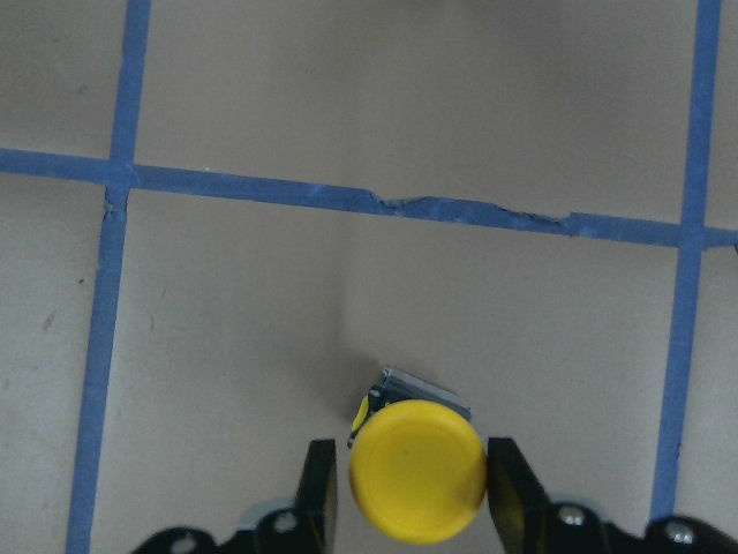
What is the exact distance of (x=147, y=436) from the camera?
8.70 inches

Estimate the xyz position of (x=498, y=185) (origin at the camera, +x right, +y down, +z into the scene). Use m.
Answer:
(0.052, -0.038, 0.221)

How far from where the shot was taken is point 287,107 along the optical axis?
220 millimetres

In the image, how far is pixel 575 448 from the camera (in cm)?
22.1

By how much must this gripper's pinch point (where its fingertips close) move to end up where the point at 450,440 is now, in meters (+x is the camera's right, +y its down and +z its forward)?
(0.010, -0.013, -0.015)

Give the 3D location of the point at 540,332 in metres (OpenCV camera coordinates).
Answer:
(0.069, 0.023, 0.221)

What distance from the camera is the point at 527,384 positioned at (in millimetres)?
221

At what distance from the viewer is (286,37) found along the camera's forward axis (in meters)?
0.220

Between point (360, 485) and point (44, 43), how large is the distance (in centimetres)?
21.6

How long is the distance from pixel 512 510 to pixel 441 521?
22 mm

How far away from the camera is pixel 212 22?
0.722 feet

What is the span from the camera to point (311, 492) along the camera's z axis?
0.415ft

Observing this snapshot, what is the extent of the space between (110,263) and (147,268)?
0.015 meters

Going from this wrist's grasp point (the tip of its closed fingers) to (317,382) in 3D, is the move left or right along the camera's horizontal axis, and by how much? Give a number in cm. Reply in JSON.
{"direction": "left", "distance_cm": 3.4}

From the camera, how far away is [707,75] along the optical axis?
0.220 meters

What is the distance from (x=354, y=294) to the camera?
0.724ft

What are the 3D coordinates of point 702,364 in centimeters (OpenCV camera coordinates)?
(13.7, 3.6, 22.1)

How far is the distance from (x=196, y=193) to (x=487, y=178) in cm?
12.0

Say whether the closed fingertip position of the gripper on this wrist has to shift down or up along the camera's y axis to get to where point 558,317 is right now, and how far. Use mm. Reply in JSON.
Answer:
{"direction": "up", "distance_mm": 41}

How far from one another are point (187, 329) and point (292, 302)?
0.045m

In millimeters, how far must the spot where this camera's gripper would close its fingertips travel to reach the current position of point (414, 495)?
18

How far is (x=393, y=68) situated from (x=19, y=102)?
0.155 m
